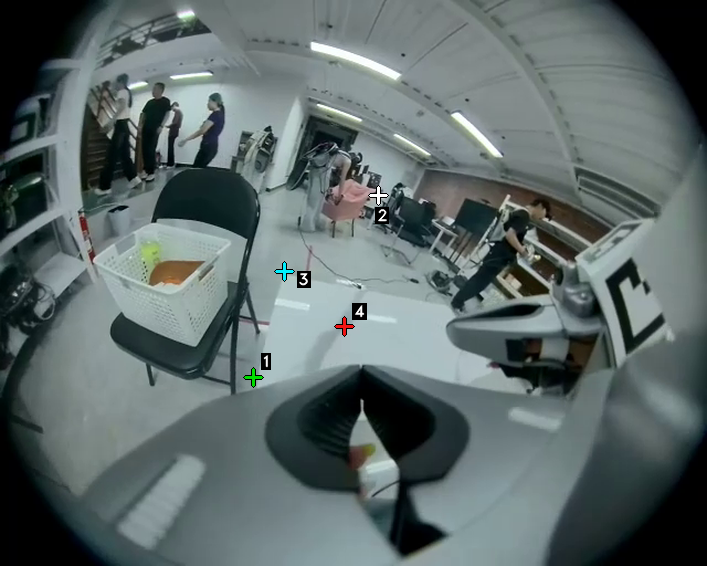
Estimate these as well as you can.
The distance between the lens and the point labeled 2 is 3.3 meters.
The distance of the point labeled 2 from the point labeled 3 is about 2.8 meters.
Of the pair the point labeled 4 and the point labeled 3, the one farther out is the point labeled 3.
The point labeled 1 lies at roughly 0.7 meters from the camera.
